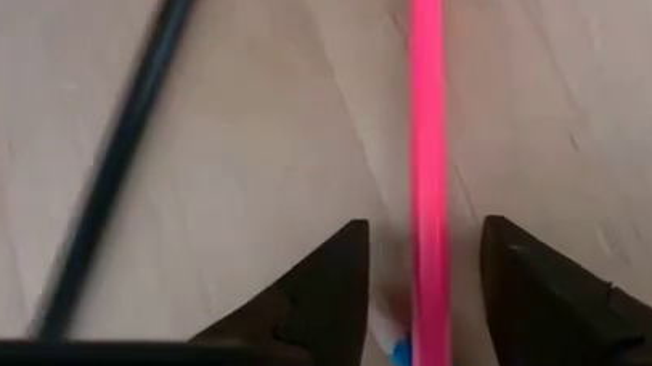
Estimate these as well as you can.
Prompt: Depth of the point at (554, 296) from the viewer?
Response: 6.8 centimeters

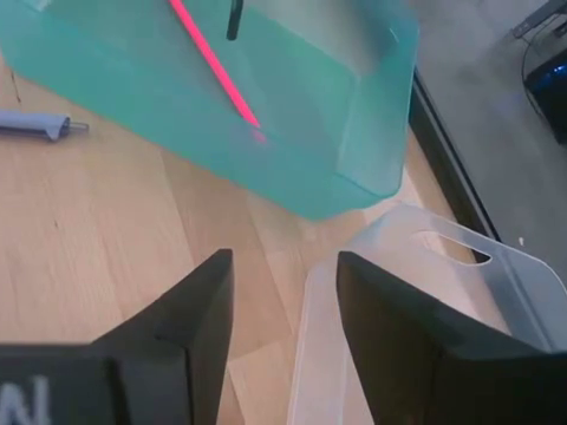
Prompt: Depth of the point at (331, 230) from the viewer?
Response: 28.8 centimeters

